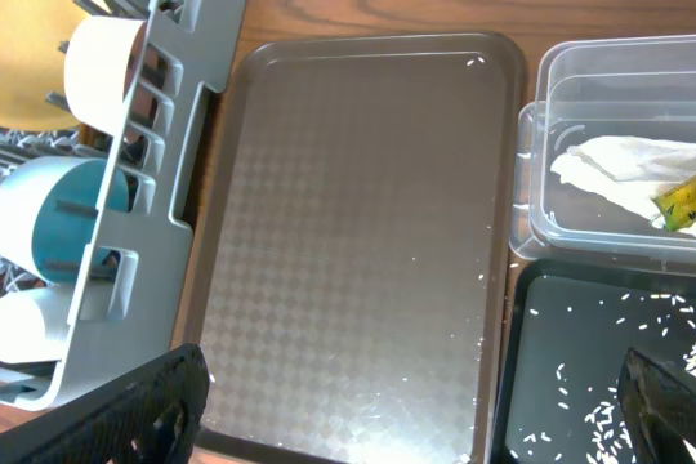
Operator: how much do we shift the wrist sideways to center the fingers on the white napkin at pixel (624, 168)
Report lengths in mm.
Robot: Should be 166 mm to the right.
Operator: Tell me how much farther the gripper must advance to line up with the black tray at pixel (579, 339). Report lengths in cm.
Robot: 19.3 cm or so.
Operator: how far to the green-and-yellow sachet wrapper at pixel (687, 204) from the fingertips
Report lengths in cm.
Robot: Around 28.0 cm to the green-and-yellow sachet wrapper at pixel (687, 204).
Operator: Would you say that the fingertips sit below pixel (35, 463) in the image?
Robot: No.
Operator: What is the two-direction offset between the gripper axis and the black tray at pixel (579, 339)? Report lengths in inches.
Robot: Aligning the claw with the black tray at pixel (579, 339) in the gripper frame takes 5.3 in to the right and 5.7 in down.
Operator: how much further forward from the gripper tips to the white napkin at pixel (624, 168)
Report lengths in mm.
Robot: The white napkin at pixel (624, 168): 242 mm.
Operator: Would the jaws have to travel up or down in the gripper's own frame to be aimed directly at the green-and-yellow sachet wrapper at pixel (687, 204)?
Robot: In gripper coordinates, the vertical direction toward the green-and-yellow sachet wrapper at pixel (687, 204) is down.
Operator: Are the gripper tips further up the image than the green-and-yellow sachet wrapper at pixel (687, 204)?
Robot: No.
